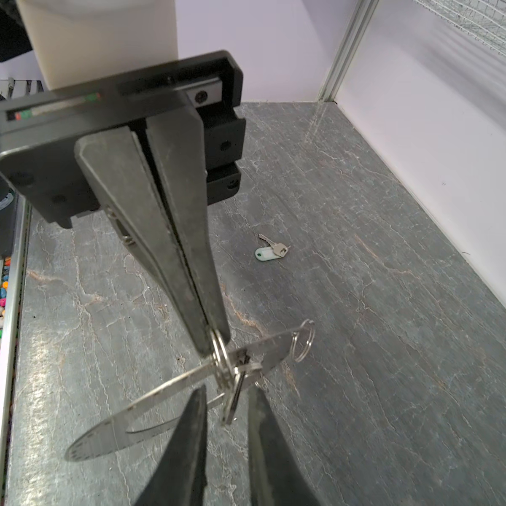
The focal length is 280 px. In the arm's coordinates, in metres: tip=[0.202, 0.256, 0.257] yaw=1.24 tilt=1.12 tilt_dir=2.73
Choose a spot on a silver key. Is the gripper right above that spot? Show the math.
Silver key: pixel (231, 403)
Going straight down, the gripper lands at: (182, 451)
Offset right in the picture ≈ 0.003 m
Offset up in the picture ≈ 0.001 m
Picture right, in the arm's axes = (cos(yaw), sin(yaw)) = (cos(1.24), sin(1.24)) = (0.325, 0.946)
Picture up, in the arm's axes = (-sin(yaw), cos(yaw)) = (-0.946, 0.325)
Move = offset right · picture right + offset up · picture up = 0.003 · (0.325, 0.946) + 0.001 · (-0.946, 0.325) = (0.000, 0.003) m
Target = tip + move = (0.202, 0.256) + (0.000, 0.003) = (0.202, 0.259) m
Length of the move = √(0.000² + 0.003²) = 0.003 m
Lined up (within 0.02 m)? 0.003 < 0.02, so yes
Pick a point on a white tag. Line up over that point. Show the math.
White tag: pixel (271, 252)
Going straight down, the gripper lands at: (182, 451)
Offset right in the picture ≈ 0.119 m
Offset up in the picture ≈ 0.243 m
Picture right, in the arm's axes = (cos(yaw), sin(yaw)) = (cos(1.24), sin(1.24)) = (0.325, 0.946)
Picture up, in the arm's axes = (-sin(yaw), cos(yaw)) = (-0.946, 0.325)
Move = offset right · picture right + offset up · picture up = 0.119 · (0.325, 0.946) + 0.243 · (-0.946, 0.325) = (-0.191, 0.192) m
Target = tip + move = (0.202, 0.256) + (-0.191, 0.192) = (0.011, 0.448) m
Length of the move = √((-0.191)² + 0.192²) = 0.271 m
Already lined up (within 0.02 m)? 0.271 ≥ 0.02, so no
